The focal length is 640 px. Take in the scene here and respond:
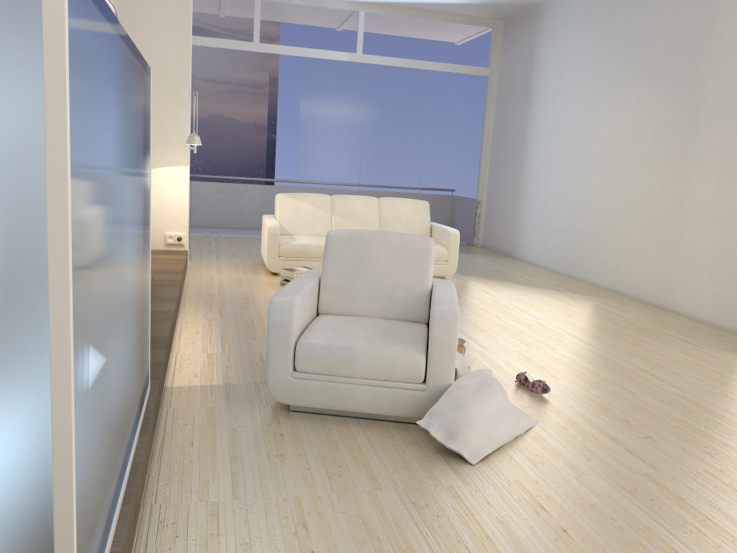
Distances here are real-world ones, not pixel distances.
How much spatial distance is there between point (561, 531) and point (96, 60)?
2.05 meters

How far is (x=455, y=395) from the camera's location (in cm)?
295

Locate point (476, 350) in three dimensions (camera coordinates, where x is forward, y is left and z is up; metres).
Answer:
(4.46, -0.75, -0.52)

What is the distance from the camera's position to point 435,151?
10.2 metres

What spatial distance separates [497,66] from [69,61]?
9.90 meters

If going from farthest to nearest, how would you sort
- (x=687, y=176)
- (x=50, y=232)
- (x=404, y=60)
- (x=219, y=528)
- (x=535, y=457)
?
1. (x=404, y=60)
2. (x=687, y=176)
3. (x=535, y=457)
4. (x=219, y=528)
5. (x=50, y=232)

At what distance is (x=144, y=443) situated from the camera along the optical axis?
236cm

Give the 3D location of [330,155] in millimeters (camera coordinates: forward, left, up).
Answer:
(9848, 583, 1860)

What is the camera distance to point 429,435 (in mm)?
2990

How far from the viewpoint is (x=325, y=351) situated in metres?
3.06

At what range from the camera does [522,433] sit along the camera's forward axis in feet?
10.0

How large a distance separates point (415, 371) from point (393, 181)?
24.3 feet

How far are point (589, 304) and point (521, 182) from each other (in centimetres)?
341

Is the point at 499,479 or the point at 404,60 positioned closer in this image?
the point at 499,479

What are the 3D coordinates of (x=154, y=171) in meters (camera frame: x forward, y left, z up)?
(6.84, 2.29, 1.12)

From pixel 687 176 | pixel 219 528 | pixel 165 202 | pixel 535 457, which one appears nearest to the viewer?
pixel 219 528

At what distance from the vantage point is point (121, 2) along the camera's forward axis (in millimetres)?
6469

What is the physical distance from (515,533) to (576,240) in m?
6.21

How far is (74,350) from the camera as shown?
1199mm

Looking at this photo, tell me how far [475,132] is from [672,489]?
8.38 metres

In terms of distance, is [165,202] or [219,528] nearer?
[219,528]

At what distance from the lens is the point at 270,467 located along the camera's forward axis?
2577mm

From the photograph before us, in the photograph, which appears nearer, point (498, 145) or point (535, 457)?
point (535, 457)
